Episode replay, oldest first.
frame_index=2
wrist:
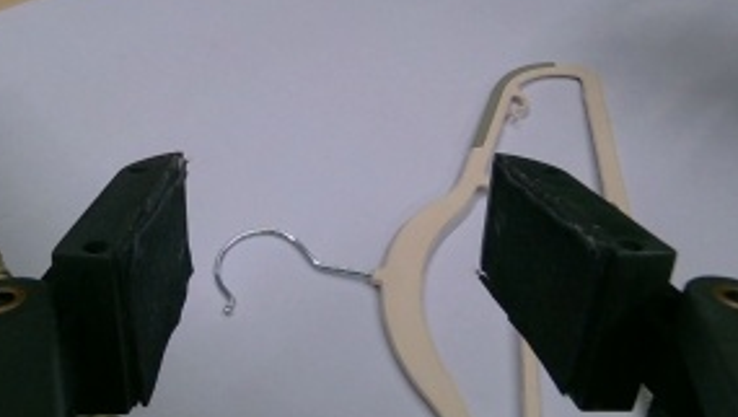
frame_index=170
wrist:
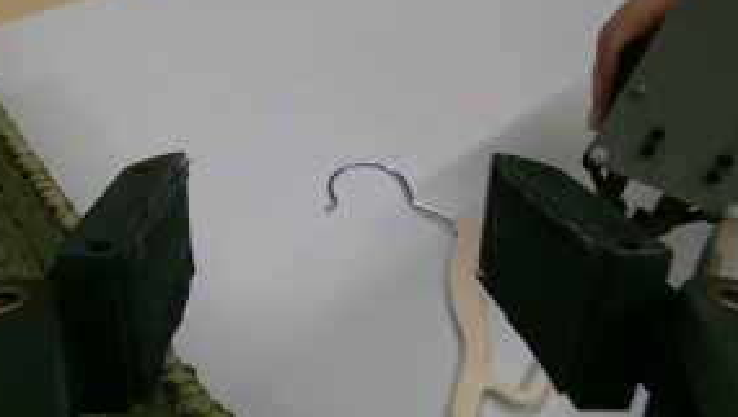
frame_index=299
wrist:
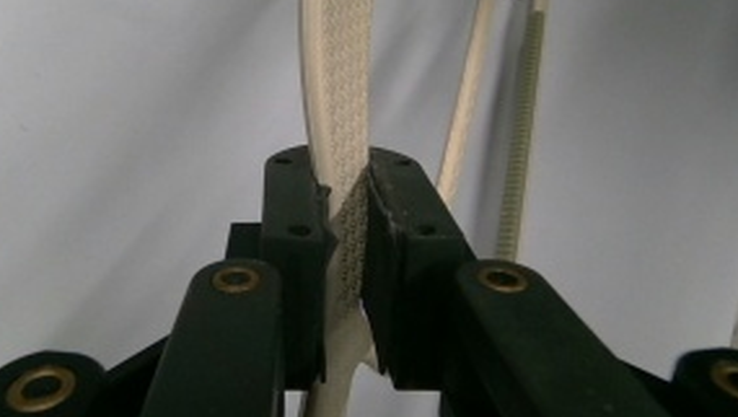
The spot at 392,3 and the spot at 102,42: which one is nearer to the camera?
the spot at 102,42

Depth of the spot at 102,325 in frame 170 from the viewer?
roughly 7.1 cm

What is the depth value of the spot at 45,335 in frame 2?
roughly 6.2 cm

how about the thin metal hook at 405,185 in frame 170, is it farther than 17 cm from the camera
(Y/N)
Y

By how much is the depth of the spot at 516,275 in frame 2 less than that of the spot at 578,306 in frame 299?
9.0 cm

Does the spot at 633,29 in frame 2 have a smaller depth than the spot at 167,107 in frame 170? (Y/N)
N

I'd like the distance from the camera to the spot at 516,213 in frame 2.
roughly 9.7 cm

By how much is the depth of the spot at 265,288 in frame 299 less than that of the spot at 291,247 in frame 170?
22.8 cm

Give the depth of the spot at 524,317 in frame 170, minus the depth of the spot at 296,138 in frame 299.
-7.9 cm

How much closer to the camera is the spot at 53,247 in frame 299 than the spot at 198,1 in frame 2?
28.5 cm

